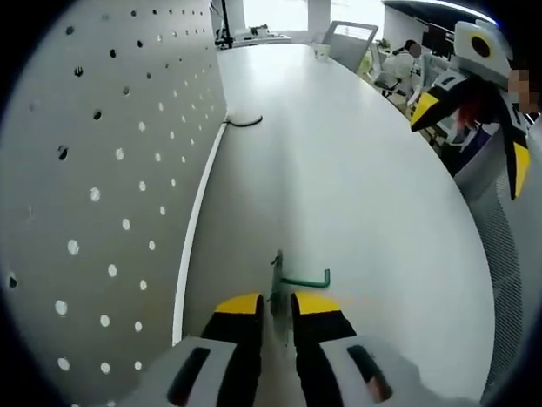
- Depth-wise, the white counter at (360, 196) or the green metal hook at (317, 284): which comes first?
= green metal hook
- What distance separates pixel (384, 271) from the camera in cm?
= 12.3
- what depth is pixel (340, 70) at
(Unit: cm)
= 49.2
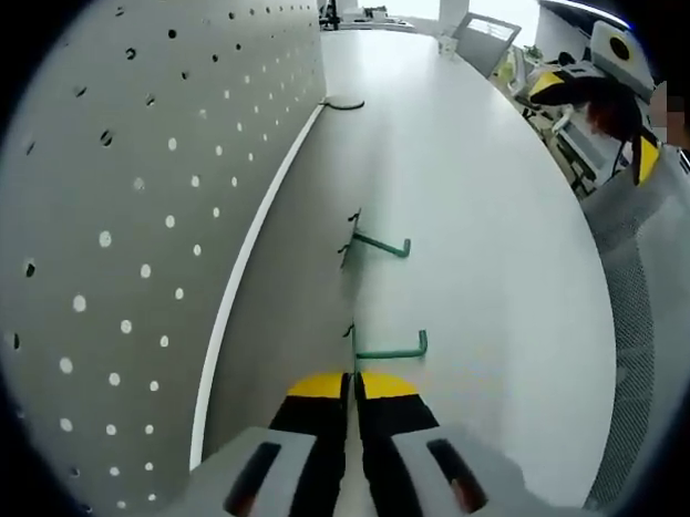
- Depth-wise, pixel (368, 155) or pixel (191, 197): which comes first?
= pixel (191, 197)
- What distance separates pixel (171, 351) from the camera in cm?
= 8.8
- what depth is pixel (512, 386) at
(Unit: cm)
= 10.5
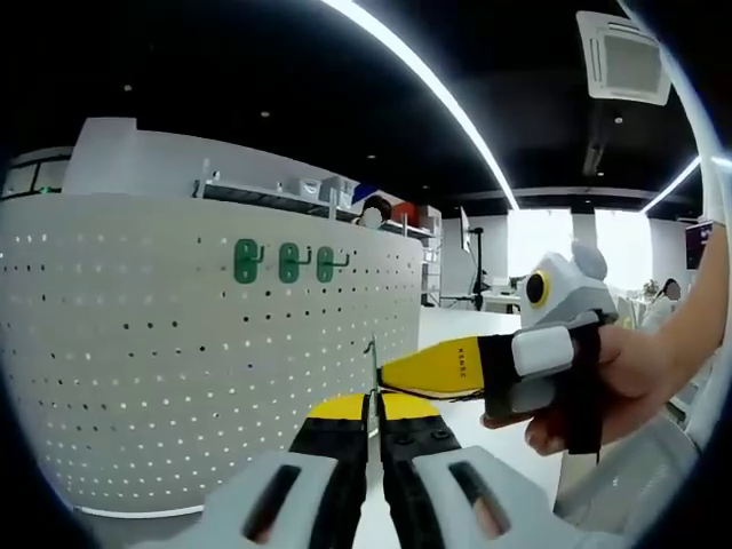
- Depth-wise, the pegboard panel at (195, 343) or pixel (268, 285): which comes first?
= pegboard panel at (195, 343)
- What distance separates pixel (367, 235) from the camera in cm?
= 35.5
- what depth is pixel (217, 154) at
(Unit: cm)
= 209.2
